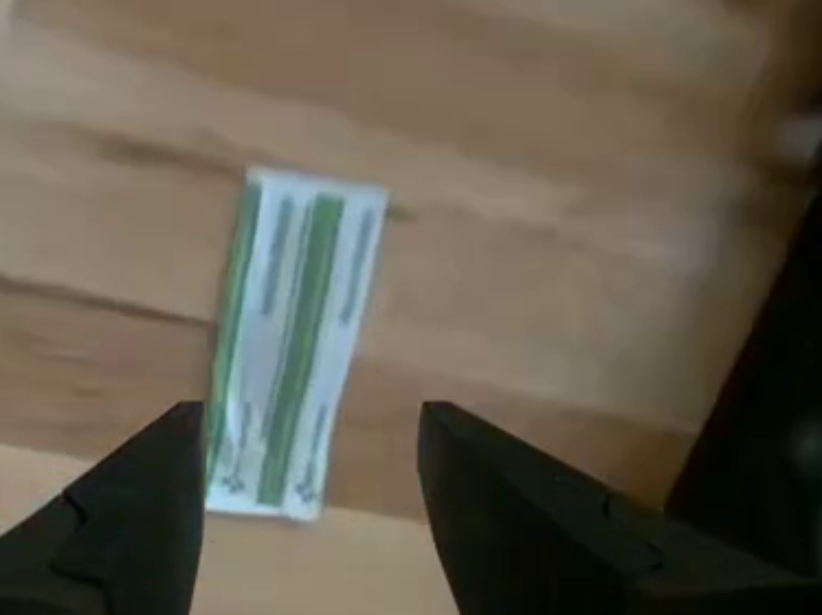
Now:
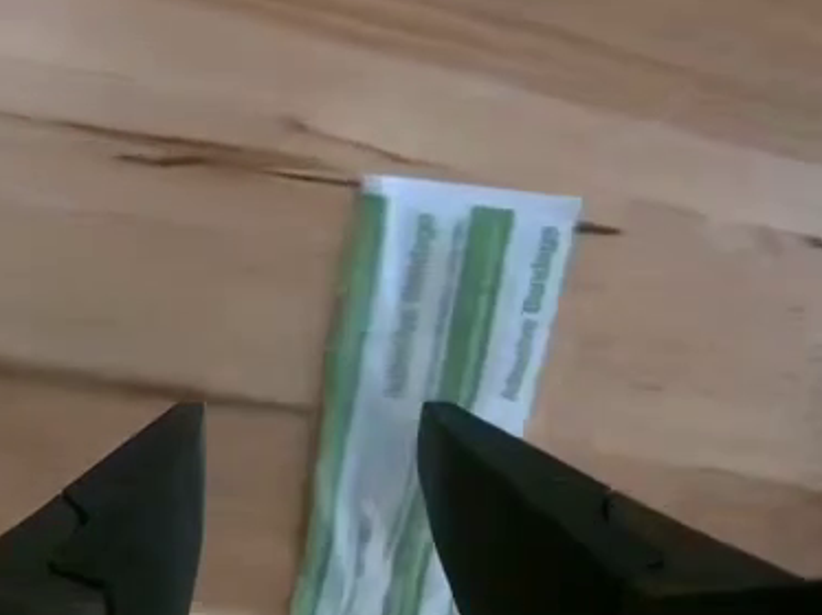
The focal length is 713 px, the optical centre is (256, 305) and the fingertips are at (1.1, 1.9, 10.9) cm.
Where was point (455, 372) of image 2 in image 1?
[306, 303]
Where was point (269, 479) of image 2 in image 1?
[179, 370]
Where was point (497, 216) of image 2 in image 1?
[334, 199]
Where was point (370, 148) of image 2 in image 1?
[250, 151]
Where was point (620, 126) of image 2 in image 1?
[413, 147]
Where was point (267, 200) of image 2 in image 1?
[182, 183]
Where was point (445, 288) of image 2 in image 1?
[299, 246]
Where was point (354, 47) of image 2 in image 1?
[249, 91]
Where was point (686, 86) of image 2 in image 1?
[456, 125]
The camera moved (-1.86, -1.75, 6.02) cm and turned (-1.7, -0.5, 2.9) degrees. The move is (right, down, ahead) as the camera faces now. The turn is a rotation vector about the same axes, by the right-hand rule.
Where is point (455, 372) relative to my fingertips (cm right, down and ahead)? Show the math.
In image 1: (306, 303)
Lens distortion: small
Without the rotation = (306, 303) rotated by (1.7, 0.5, -2.9) degrees = (312, 279)
Parallax in x = 312 − 455 = -143 px
Pixels from centre = 312 − 256 = 56 px
Depth = (focal length × move right − pixels from centre × move ahead) ÷ parallax = (713 × (-1.86) − 56 × 6.02) ÷ (-143) = (-1326.18 − 337.12) ÷ (-143) = -1663.3 ÷ (-143) = 11.6 cm
Right of the camera = (x − centre x) × depth ÷ focal length = (455 − 256) × 11.6 ÷ 713 = 3.2 cm
Down from the camera = (y − centre y) × depth ÷ focal length = (372 − 305) × 11.6 ÷ 713 = 1.1 cm
Offset = (right, down, depth) − fingertips = (3.2, 1.1, 11.6) − (1.1, 1.9, 10.9) = (2.1, -0.8, 0.7) cm
Between the fingers? maybe
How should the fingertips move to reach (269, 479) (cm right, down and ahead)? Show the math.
In image 1: (179, 370)
Lens distortion: small
Without the rotation = (179, 370) rotated by (1.7, 0.5, -2.9) degrees = (188, 352)
Parallax in y = 352 − 479 = -127 px
Pixels from centre = 352 − 305 = 47 px
Depth = (focal length × move down − pixels from centre × move ahead) ÷ parallax = (713 × (-1.75) − 47 × 6.02) ÷ (-127) = (-1247.75 − 282.94) ÷ (-127) = -1530.69 ÷ (-127) = 12.1 cm
Right of the camera = (x − centre x) × depth ÷ focal length = (269 − 256) × 12.1 ÷ 713 = 0.2 cm
Down from the camera = (y − centre y) × depth ÷ focal length = (479 − 305) × 12.1 ÷ 713 = 3.0 cm
Offset = (right, down, depth) − fingertips = (0.2, 3.0, 12.1) − (1.1, 1.9, 10.9) = (-0.9, 1.1, 1.2) cm
Between the fingers? maybe
